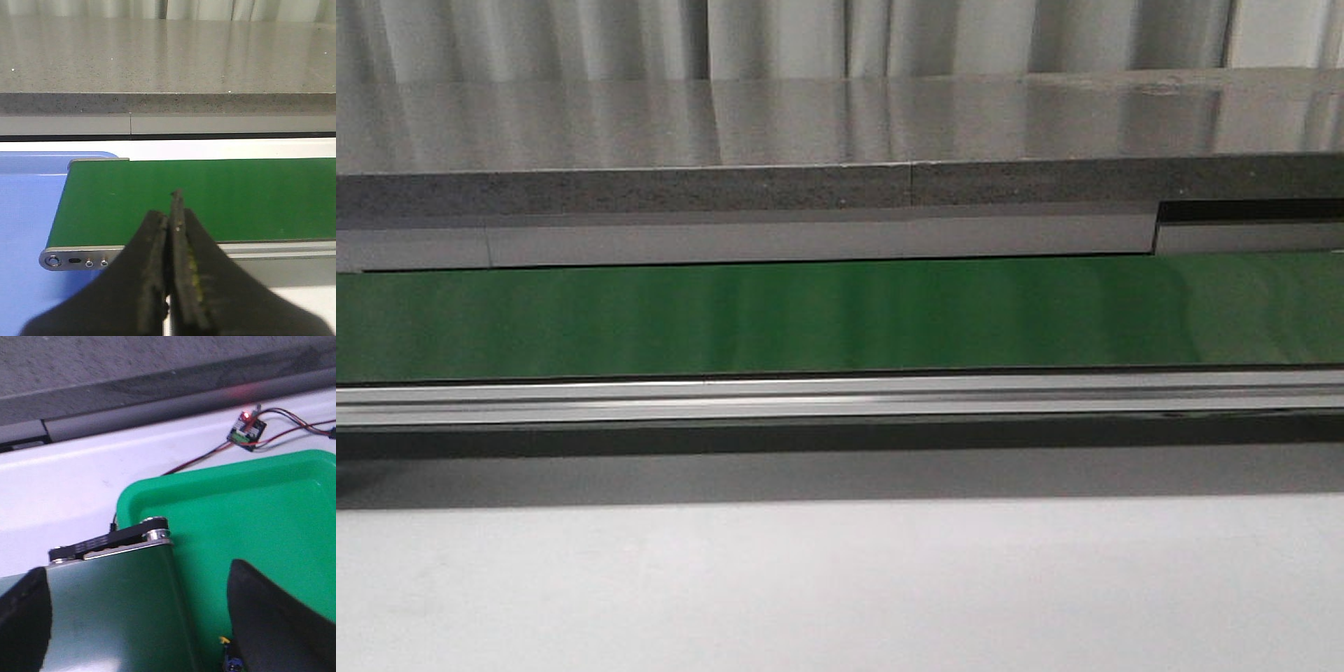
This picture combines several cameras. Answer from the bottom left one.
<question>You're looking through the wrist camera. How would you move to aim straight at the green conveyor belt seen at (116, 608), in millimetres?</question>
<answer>Left: 19 millimeters, down: 112 millimeters</answer>
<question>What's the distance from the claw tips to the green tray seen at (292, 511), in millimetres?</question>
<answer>~314 millimeters</answer>
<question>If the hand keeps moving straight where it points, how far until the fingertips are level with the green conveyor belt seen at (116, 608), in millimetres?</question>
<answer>~131 millimeters</answer>
